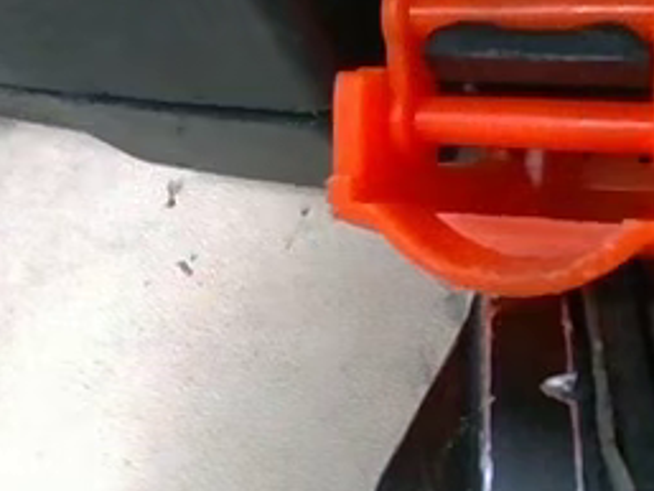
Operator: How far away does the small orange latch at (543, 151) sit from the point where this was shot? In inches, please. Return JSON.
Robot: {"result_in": 2.8}
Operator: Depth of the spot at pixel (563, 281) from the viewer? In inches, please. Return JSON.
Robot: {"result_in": 2.7}
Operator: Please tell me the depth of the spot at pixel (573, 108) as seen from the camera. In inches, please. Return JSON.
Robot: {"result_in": 2.5}
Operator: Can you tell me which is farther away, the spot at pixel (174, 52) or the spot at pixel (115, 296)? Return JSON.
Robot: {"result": "spot at pixel (115, 296)"}
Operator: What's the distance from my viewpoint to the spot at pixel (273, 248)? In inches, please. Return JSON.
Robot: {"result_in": 5.1}
